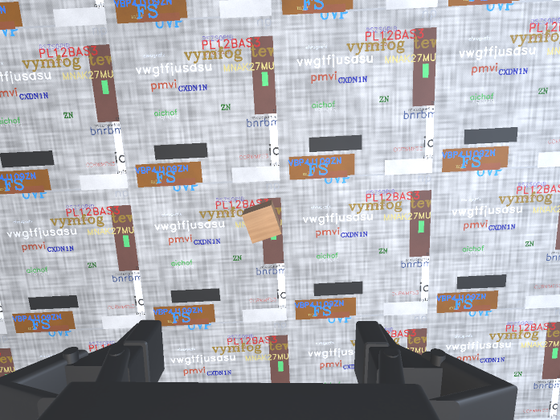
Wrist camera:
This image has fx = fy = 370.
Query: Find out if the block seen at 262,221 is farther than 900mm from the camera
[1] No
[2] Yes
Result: [1] No
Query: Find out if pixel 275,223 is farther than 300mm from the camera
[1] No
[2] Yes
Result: [2] Yes
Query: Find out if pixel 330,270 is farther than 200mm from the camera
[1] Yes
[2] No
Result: [1] Yes
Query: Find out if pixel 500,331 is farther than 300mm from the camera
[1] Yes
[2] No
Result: [1] Yes
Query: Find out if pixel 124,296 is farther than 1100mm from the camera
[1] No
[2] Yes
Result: [1] No
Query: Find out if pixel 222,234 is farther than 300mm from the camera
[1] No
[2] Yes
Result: [2] Yes
